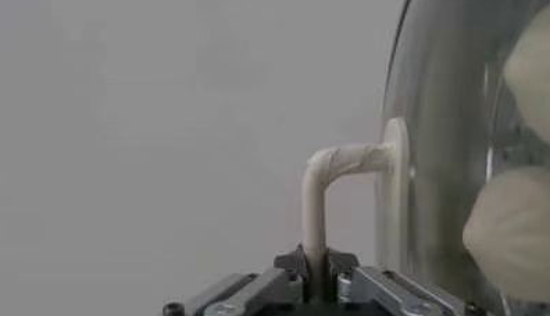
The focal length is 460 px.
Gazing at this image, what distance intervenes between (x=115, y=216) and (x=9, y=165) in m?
0.140

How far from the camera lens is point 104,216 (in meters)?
0.529

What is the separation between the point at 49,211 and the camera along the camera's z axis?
20.91 inches

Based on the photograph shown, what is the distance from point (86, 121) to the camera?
1.769 ft

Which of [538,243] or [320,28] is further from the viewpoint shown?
[320,28]

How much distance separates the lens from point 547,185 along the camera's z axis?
246 millimetres

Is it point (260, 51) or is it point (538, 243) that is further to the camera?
point (260, 51)

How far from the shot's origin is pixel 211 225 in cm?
53.8

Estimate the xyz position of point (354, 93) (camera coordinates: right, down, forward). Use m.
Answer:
(0.099, -0.080, 0.567)

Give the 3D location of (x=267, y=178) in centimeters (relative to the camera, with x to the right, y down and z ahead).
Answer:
(-0.9, 2.4, 55.0)

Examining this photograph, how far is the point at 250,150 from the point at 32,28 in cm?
29.6

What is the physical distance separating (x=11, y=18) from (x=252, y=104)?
302 millimetres

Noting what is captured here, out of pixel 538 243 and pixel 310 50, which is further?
pixel 310 50

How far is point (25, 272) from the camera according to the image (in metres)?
0.527

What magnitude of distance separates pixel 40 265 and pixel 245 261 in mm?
233

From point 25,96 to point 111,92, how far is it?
9.7 centimetres

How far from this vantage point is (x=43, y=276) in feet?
1.725

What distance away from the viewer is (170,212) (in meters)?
0.537

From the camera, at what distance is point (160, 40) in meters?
0.567

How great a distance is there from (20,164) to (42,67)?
0.381 feet

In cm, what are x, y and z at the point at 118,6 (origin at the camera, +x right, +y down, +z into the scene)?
(-19.3, -18.8, 56.9)
